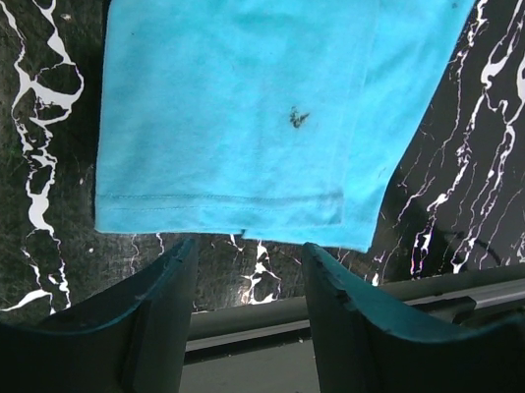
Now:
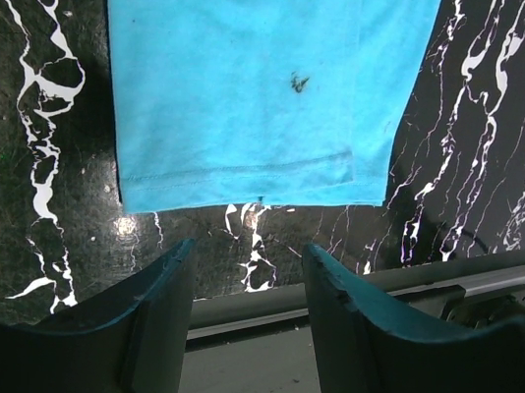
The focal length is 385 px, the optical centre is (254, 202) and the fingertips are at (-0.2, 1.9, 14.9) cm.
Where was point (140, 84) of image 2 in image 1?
[131, 100]
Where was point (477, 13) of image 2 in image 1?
[500, 18]
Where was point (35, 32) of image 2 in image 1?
[31, 37]
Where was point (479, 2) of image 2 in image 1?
[502, 6]
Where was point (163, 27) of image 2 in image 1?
[164, 43]
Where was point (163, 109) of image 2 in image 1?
[152, 128]
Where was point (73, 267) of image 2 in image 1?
[70, 279]
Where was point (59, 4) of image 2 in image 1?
[56, 6]
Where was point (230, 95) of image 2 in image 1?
[225, 122]
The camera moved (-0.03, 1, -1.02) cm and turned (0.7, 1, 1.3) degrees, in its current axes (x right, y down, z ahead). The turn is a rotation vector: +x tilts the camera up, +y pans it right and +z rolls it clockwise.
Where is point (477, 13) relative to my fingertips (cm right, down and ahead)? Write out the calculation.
In image 1: (500, 18)
Lens distortion: small
With the camera's turn undone = (500, 18) rotated by (-0.7, -1, -1.3) degrees = (485, 20)
Parallax in x = 485 - 477 = 8 px, too small to triangulate
Depth by eye ≈ 27.1 cm
Right of the camera ≈ 16.0 cm
Down from the camera ≈ -13.5 cm
From the fingertips = (right, down, depth) - fingertips = (16.0, -13.5, 27.1) - (-0.2, 1.9, 14.9) = (16.2, -15.4, 12.2) cm
Is that point where the fingertips would close? no
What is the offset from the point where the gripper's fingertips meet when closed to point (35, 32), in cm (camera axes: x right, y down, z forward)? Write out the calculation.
In image 1: (31, 37)
Lens distortion: small
With the camera's turn undone = (31, 37) rotated by (-0.7, -1, -1.3) degrees = (19, 46)
Parallax in x = 19 - 35 = -16 px
Pixels from centre = 19 - 254 = -235 px
Depth = (focal length · move right - pixels from centre · move ahead) / parallax = (385 · (-0.03) - (-235) · (-1.02)) / (-16) = (-11.55 - 239.7) / (-16) = -251.25 / (-16) = 15.7 cm
Right of the camera ≈ -9.0 cm
Down from the camera ≈ -7.1 cm
From the fingertips = (right, down, depth) - fingertips = (-9.0, -7.1, 15.7) - (-0.2, 1.9, 14.9) = (-8.8, -9.0, 0.8) cm
Is that point where the fingertips would close? no
